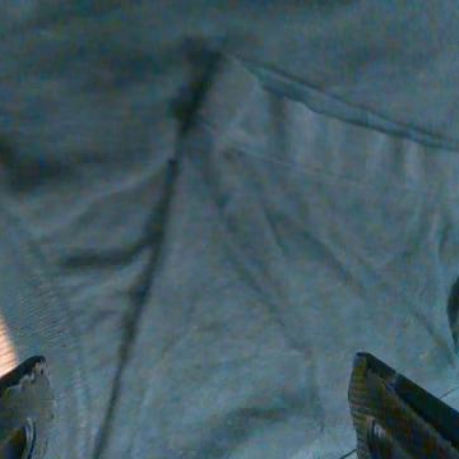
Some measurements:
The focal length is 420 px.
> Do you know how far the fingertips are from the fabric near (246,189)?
91 millimeters
